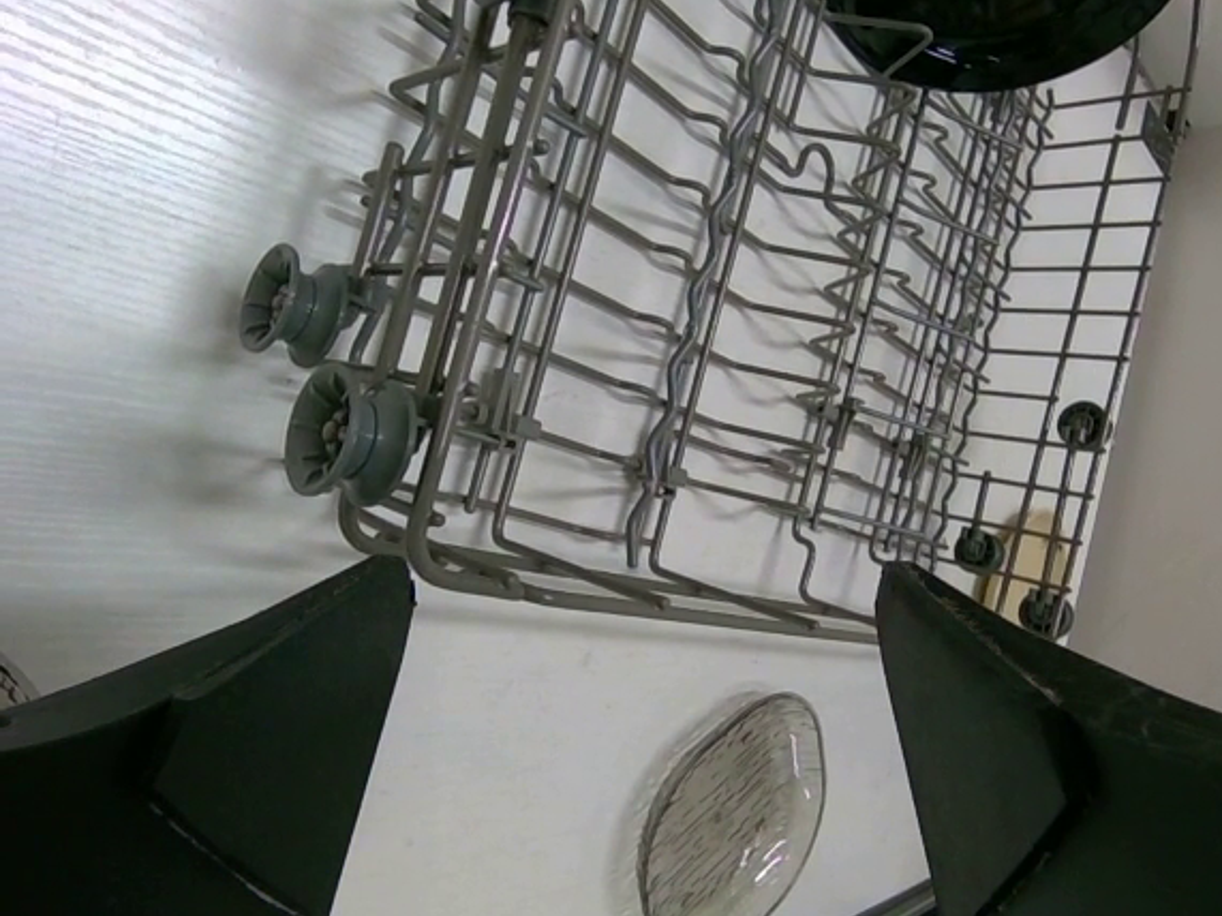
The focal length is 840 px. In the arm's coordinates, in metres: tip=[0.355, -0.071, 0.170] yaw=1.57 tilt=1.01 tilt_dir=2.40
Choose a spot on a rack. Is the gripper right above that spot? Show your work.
Rack: at (720, 319)
Spot straight below the gripper: (441, 516)
Gap right in the picture ≈ 0.201 m
Gap up in the picture ≈ 0.041 m
Picture right, in the arm's axes = (cos(yaw), sin(yaw)) = (cos(1.57), sin(1.57)) = (0.001, 1.000)
Picture up, in the arm's axes = (-sin(yaw), cos(yaw)) = (-1.000, 0.001)
Move = gap right × picture right + gap up × picture up = 0.201 × (0.001, 1.000) + 0.041 × (-1.000, 0.001) = (-0.041, 0.201) m
Goal = tip + move = (0.355, -0.071) + (-0.041, 0.201) = (0.314, 0.130) m
Length of the move = √((-0.041)² + 0.201²) = 0.205 m
Lined up (within 0.02 m)? 0.205 ≥ 0.02, so no
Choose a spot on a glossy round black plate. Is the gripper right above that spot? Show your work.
Glossy round black plate: at (1015, 24)
Spot straight below the gripper: (441, 516)
Gap right in the picture ≈ 0.303 m
Gap up in the picture ≈ 0.172 m
Picture right, in the arm's axes = (cos(yaw), sin(yaw)) = (cos(1.57), sin(1.57)) = (0.001, 1.000)
Picture up, in the arm's axes = (-sin(yaw), cos(yaw)) = (-1.000, 0.001)
Move = gap right × picture right + gap up × picture up = 0.303 × (0.001, 1.000) + 0.172 × (-1.000, 0.001) = (-0.172, 0.303) m
Goal = tip + move = (0.355, -0.071) + (-0.172, 0.303) = (0.183, 0.232) m
Length of the move = √((-0.172)² + 0.303²) = 0.348 m
Lined up (within 0.02 m)? 0.348 ≥ 0.02, so no
